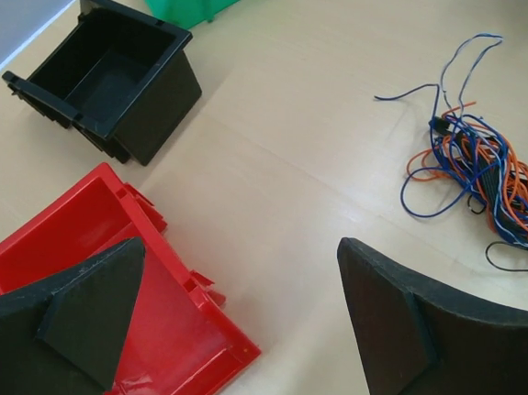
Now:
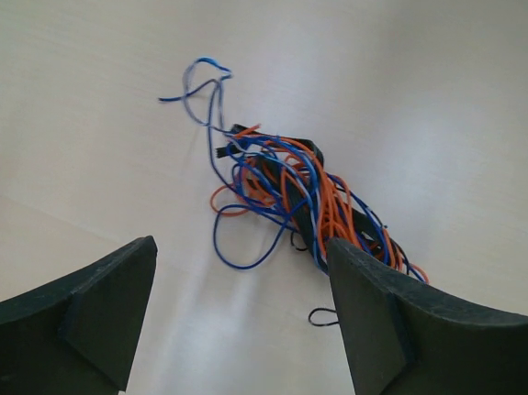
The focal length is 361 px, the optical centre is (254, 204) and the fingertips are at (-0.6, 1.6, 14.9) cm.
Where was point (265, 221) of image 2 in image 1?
[446, 188]
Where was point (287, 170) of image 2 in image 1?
[482, 142]
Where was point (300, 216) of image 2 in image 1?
[486, 177]
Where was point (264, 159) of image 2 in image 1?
[463, 134]
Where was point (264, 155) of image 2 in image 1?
[464, 131]
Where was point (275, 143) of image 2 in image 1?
[475, 126]
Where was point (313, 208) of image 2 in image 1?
[503, 169]
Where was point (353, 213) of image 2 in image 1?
out of view
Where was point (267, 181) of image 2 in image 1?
[461, 152]
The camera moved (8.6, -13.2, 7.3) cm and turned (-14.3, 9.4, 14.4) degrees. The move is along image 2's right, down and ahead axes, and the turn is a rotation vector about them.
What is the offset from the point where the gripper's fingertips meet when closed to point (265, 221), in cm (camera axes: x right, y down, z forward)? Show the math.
Match in image 1: (446, 188)
Lens distortion: small
Corrected for the turn = (446, 188) rotated by (14.3, -9.4, -14.4) degrees = (364, 59)
Parallax in y = 59 - 221 = -162 px
Pixels from centre = 59 - 204 = -145 px
Depth = (focal length * move down - pixels from centre * move ahead) / parallax = (361 * (-13.2) - (-145) * 7.3) / (-162) = (-4765.2 - (-1058.5)) / (-162) = -3706.7 / (-162) = 22.9 cm
Right of the camera = (x - centre x) * depth / focal length = (265 - 254) * 22.9 / 361 = 0.7 cm
Down from the camera = (y - centre y) * depth / focal length = (221 - 204) * 22.9 / 361 = 1.1 cm
Offset = (right, down, depth) - fingertips = (0.7, 1.1, 22.9) - (-0.6, 1.6, 14.9) = (1.3, -0.5, 8.0) cm
Between the fingers? no
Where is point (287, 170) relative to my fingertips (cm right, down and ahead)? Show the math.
Match in image 1: (482, 142)
Lens distortion: small
Corrected for the turn = (482, 142) rotated by (14.3, -9.4, -14.4) degrees = (390, 3)
Parallax in y = 3 - 170 = -167 px
Pixels from centre = 3 - 204 = -201 px
Depth = (focal length * move down - pixels from centre * move ahead) / parallax = (361 * (-13.2) - (-201) * 7.3) / (-167) = (-4765.2 - (-1467.3)) / (-167) = -3297.9 / (-167) = 19.7 cm
Right of the camera = (x - centre x) * depth / focal length = (287 - 254) * 19.7 / 361 = 1.8 cm
Down from the camera = (y - centre y) * depth / focal length = (170 - 204) * 19.7 / 361 = -1.9 cm
Offset = (right, down, depth) - fingertips = (1.8, -1.9, 19.7) - (-0.6, 1.6, 14.9) = (2.4, -3.5, 4.8) cm
Between the fingers? no
